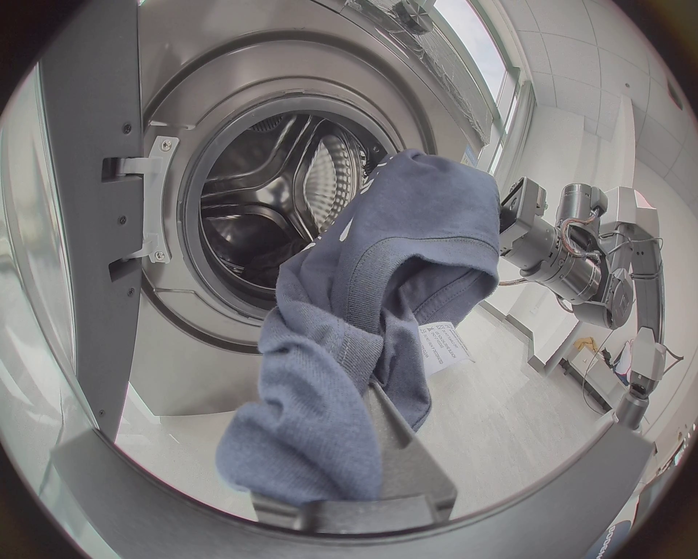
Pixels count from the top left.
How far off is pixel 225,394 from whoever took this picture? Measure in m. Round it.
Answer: 0.31 m
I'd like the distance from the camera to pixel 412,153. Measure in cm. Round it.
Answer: 15 cm
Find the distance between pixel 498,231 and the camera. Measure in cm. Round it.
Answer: 11 cm
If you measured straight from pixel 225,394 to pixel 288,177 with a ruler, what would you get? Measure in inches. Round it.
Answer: 20 in
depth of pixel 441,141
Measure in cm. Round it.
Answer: 25 cm
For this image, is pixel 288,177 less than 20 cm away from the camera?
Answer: no
